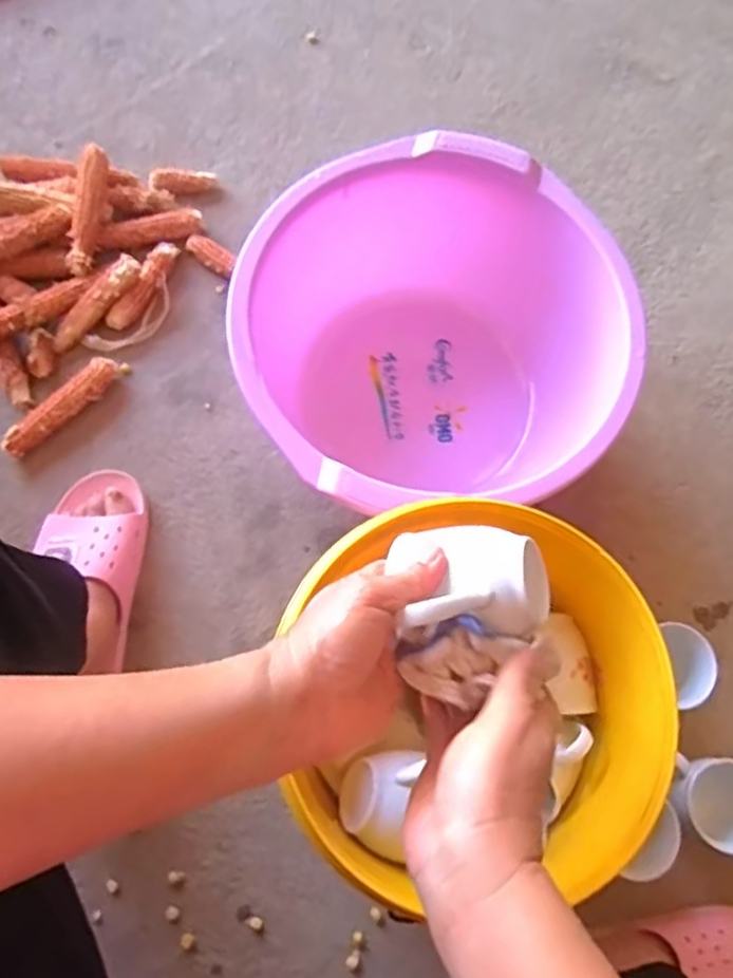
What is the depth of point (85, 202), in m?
0.789
